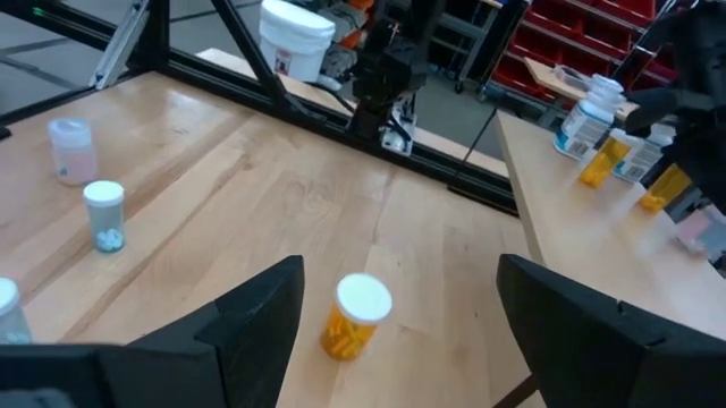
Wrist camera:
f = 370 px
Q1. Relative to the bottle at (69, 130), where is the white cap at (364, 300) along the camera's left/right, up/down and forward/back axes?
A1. 10.6 inches right, 5.6 inches down, 1.9 inches back

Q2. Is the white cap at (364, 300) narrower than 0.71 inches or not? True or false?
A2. false

